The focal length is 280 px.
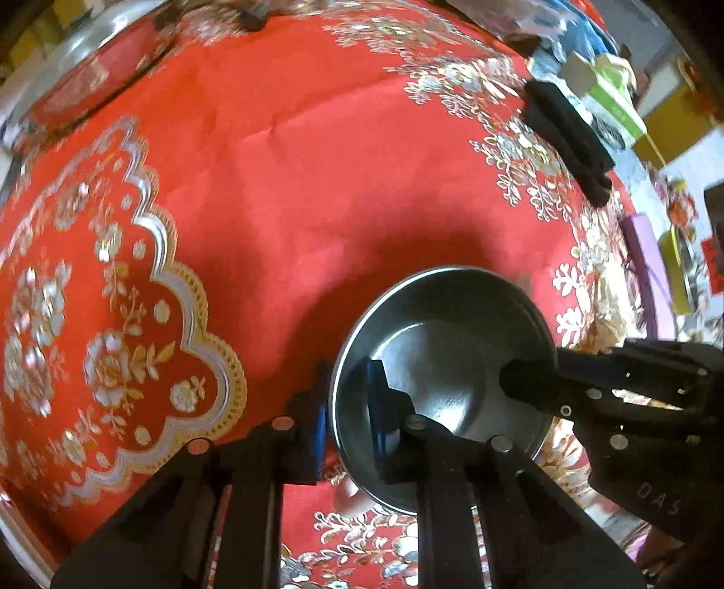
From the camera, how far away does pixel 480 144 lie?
175mm

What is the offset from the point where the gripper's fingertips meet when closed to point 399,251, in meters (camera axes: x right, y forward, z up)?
(0.028, 0.020, 0.060)

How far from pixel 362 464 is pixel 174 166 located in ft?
0.668

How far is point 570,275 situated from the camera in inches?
6.34

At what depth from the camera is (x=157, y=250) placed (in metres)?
0.136

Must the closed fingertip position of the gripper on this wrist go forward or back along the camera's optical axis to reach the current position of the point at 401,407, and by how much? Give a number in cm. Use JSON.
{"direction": "back", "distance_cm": 4.4}

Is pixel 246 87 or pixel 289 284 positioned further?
pixel 246 87

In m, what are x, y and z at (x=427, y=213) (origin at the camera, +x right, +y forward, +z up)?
(0.047, 0.157, 0.050)

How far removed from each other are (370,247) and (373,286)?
0.021 m

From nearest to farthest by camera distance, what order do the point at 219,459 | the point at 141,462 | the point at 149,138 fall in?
the point at 219,459
the point at 141,462
the point at 149,138

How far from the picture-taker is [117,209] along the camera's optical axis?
0.450 feet

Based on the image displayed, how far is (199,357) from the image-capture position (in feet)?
0.423

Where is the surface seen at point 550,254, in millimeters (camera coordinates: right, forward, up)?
(146, 162, 31)

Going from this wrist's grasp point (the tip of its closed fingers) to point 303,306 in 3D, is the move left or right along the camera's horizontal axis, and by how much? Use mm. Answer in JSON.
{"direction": "left", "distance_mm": 22}

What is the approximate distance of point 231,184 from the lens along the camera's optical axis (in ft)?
0.485

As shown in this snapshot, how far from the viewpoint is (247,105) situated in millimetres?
161

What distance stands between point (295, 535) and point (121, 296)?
0.572ft

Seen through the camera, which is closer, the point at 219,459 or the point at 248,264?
the point at 219,459

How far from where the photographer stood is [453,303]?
118mm

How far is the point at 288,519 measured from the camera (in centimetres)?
11.6

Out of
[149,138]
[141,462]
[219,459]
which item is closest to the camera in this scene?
[219,459]

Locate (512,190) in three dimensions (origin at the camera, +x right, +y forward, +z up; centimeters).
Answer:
(12.1, 17.0, 7.9)

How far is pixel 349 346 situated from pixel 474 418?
84 mm

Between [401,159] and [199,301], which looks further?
[401,159]

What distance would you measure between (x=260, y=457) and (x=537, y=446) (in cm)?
11.6

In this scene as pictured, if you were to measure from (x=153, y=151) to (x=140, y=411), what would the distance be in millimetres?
178

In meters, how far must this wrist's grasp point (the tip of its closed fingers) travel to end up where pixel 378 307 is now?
0.045
